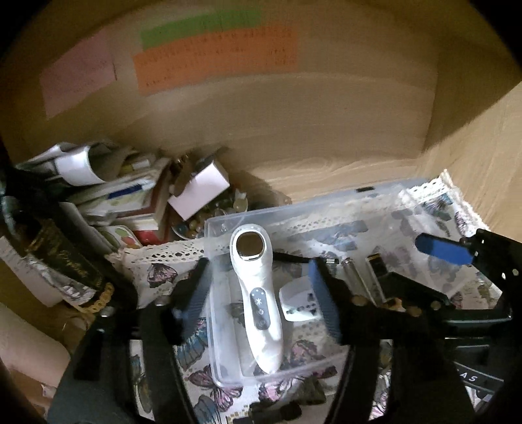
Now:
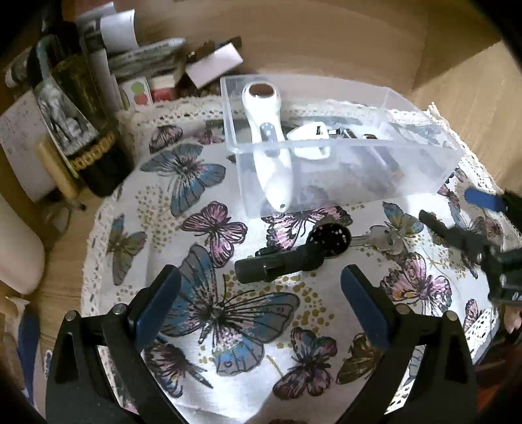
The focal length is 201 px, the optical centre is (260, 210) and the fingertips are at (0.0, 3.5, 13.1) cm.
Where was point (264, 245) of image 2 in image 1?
[257, 399]
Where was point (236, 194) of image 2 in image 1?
[232, 355]
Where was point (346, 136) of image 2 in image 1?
[345, 269]
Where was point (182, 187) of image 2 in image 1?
[185, 342]
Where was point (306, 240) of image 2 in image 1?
[291, 395]
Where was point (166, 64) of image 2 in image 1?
[143, 209]
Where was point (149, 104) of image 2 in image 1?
[137, 246]
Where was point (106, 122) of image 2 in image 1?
[100, 278]
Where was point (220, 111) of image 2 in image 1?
[211, 250]
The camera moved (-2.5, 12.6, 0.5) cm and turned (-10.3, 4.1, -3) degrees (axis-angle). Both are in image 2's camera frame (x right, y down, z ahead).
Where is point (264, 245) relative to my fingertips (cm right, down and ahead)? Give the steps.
Match in image 1: (257, 399)
Lens distortion: too large to triangulate
Estimated depth ~ 15.0 cm
Right of the camera = (x - centre x) * depth / focal length = (264 - 260) * 15.0 / 201 = 0.3 cm
Down from the camera = (y - centre y) * depth / focal length = (245 - 210) * 15.0 / 201 = 2.6 cm
Offset = (right, down, depth) - fingertips = (0.3, 2.6, 15.0) - (0.0, 3.5, 13.1) = (0.3, -0.9, 1.9) cm
Between the fingers? no
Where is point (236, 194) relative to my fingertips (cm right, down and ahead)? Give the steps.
Match in image 1: (232, 355)
Lens distortion: too large to triangulate
Estimated depth ~ 17.6 cm
Right of the camera = (x - centre x) * depth / focal length = (236 - 260) * 17.6 / 201 = -2.1 cm
Down from the camera = (y - centre y) * depth / focal length = (194 - 210) * 17.6 / 201 = -1.4 cm
Offset = (right, down, depth) - fingertips = (-2.1, -1.4, 17.6) - (0.0, 3.5, 13.1) = (-2.1, -4.9, 4.5) cm
Between the fingers? no
